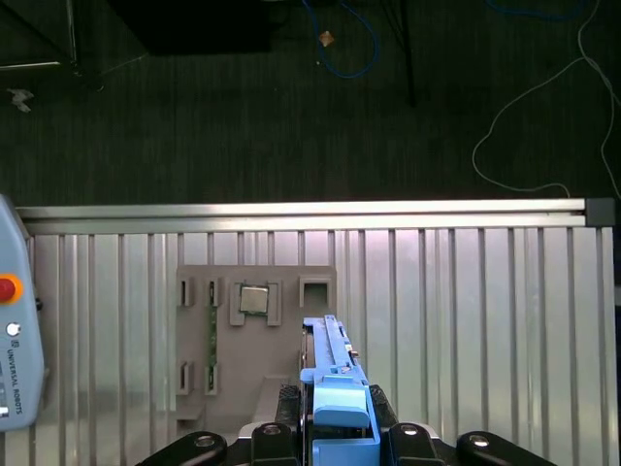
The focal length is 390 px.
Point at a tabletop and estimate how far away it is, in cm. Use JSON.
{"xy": [466, 320], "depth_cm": 50.6}
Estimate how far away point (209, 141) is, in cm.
133.7
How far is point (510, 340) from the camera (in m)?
0.51
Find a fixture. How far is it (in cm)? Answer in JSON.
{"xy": [246, 350], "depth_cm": 49.1}
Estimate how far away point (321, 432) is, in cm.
12.0
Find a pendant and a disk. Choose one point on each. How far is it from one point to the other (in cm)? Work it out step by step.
Pendant: at (18, 340), depth ≈ 46.2 cm
Disk: at (336, 387), depth ≈ 12.9 cm
Gap in the image plane ≈ 37.2 cm
Depth gap = 46.2 - 12.9 = 33.3 cm
Total distance = √(gap in the image plane² + depth gap²) = √(37.2² + 33.3²) = 49.9 cm
